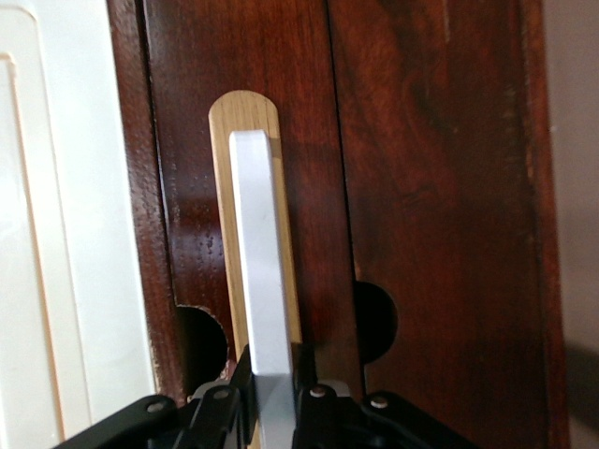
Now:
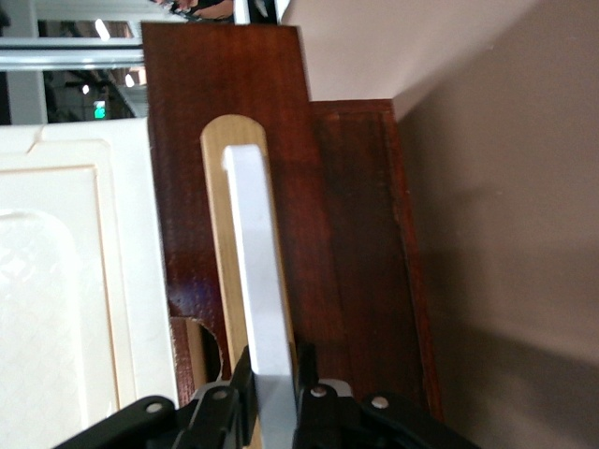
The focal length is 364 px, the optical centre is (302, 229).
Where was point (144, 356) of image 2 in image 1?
[107, 389]
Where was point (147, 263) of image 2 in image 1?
[109, 235]
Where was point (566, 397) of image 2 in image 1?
out of view
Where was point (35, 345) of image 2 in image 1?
out of view
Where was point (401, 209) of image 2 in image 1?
[538, 158]
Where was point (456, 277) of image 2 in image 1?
out of view
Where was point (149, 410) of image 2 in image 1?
on the gripper
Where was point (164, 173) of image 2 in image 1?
moved
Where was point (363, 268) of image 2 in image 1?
[469, 256]
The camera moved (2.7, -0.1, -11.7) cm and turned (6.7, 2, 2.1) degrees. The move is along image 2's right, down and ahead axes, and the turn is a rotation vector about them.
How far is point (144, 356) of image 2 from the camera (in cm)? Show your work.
In image 1: (107, 389)
Lens distortion: small
Corrected for the turn = (107, 389) rotated by (-6.7, -2, -2.1) degrees = (85, 455)
Parallax in y = 455 - 356 = 99 px
Pixels from centre = 455 - 229 = 226 px
Depth = (focal length * move down - pixels from centre * move ahead) / parallax = (364 * (-0.1) - 226 * (-11.7)) / 99 = (-36.4 - (-2644.2)) / 99 = 2607.8 / 99 = 26.3 cm
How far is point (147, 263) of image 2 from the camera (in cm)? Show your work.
In image 1: (109, 235)
Lens distortion: small
Corrected for the turn = (109, 235) rotated by (-6.7, -2, -2.1) degrees = (91, 286)
Parallax in x = 91 - 147 = -56 px
Pixels from centre = 91 - 302 = -211 px
Depth = (focal length * move right - pixels from centre * move ahead) / parallax = (364 * 2.7 - (-211) * (-11.7)) / (-56) = (982.8 - 2468.7) / (-56) = -1485.9 / (-56) = 26.5 cm
